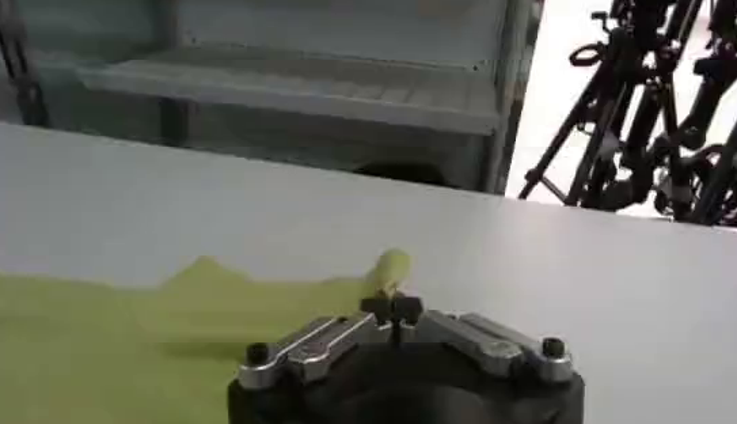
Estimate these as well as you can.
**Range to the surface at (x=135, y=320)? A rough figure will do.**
~0.24 metres

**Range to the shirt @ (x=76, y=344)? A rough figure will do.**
~0.22 metres

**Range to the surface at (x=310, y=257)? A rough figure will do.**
~0.30 metres

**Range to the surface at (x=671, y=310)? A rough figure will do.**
~0.27 metres

